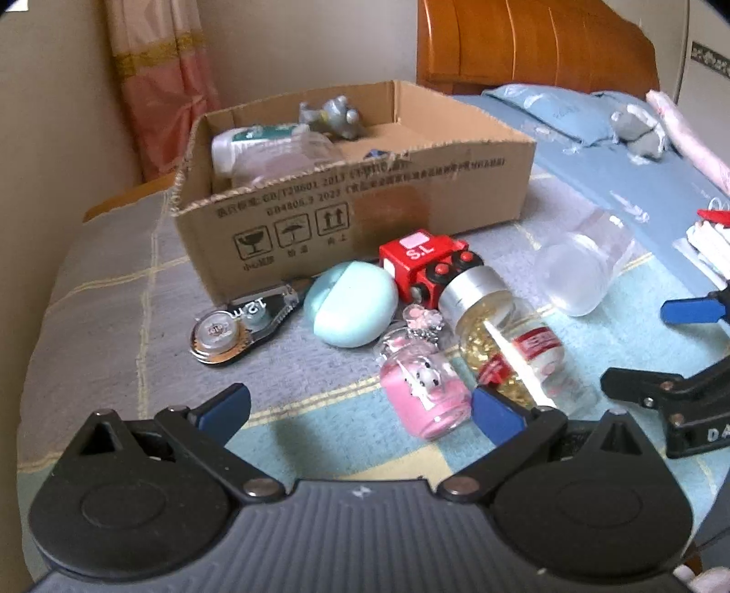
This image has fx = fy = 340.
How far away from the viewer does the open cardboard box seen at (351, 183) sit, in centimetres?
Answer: 18.4
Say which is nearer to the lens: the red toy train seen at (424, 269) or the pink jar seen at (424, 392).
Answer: pink jar
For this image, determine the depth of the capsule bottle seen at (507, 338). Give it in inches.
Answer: 5.7
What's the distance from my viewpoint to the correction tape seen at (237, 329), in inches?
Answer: 7.5
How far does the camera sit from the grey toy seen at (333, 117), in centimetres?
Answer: 33.2
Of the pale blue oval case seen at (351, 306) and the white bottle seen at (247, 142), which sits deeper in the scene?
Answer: white bottle
